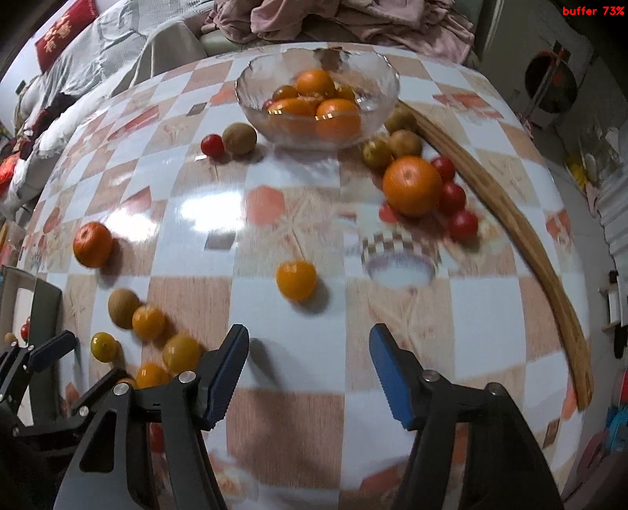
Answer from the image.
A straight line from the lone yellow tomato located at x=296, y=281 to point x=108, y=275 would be 6.2 in long.
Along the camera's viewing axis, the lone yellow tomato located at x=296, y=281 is 4.6 in out.
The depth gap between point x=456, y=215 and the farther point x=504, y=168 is 1.0 in.
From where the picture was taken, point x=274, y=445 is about 4.1 in away.
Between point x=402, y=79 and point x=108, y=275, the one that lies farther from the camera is point x=402, y=79.
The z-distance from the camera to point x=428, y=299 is 5.0 in.
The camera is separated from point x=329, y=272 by 5.3 in.
